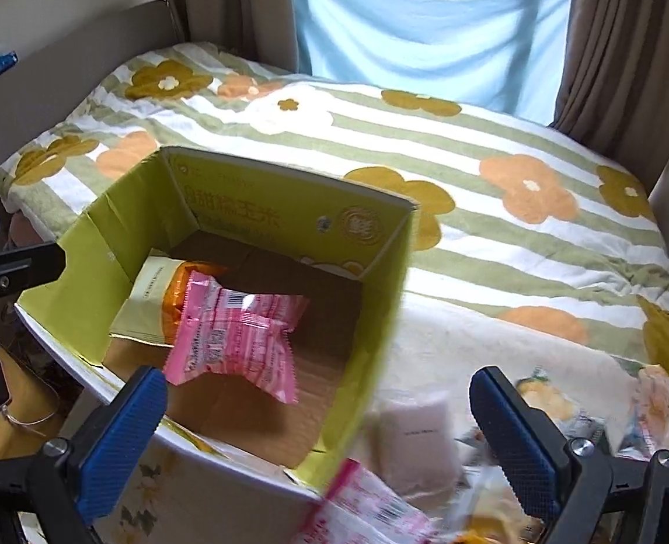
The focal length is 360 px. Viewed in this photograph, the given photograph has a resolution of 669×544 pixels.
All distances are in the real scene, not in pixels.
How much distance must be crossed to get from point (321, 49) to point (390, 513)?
62.91 inches

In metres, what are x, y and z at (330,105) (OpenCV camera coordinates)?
(-0.009, -0.513, 1.027)

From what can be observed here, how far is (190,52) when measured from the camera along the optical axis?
1145 millimetres

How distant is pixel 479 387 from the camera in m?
0.104

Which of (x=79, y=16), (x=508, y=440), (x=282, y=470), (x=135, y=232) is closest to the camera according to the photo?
(x=508, y=440)

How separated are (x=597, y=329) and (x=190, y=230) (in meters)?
0.684

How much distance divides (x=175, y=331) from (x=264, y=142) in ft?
2.383

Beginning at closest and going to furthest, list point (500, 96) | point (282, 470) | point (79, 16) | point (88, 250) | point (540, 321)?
point (282, 470) → point (88, 250) → point (540, 321) → point (79, 16) → point (500, 96)

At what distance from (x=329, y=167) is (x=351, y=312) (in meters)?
0.558

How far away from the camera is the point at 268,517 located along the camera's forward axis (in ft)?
0.837

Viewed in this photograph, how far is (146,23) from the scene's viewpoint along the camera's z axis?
106.0 centimetres

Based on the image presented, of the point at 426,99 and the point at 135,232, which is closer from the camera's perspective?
the point at 135,232

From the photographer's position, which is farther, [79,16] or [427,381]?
[79,16]

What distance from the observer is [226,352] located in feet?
0.928

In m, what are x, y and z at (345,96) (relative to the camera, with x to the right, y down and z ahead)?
(0.041, -0.561, 1.059)

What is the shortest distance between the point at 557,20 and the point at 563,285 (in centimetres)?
105.0

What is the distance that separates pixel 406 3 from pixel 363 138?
2.343ft

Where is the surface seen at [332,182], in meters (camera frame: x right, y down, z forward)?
(-0.002, -0.083, 0.329)

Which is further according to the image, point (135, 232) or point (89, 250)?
point (135, 232)

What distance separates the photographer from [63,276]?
0.278 meters

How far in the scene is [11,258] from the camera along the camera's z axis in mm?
102

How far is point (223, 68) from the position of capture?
1175 mm

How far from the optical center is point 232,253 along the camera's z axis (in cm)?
42.6
